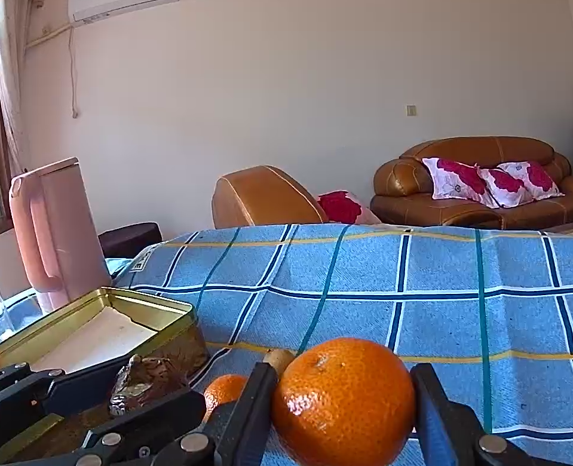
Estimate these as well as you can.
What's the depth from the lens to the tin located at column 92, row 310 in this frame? 1.3ft
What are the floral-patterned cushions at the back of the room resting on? A brown sofa
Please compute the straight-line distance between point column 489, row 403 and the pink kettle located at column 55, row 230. 1.8ft
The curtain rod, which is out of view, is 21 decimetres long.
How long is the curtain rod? The curtain rod is 21 decimetres long.
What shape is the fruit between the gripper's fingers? Round, like a ball
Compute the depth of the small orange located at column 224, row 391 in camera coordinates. 0.7ft
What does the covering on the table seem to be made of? Fabric
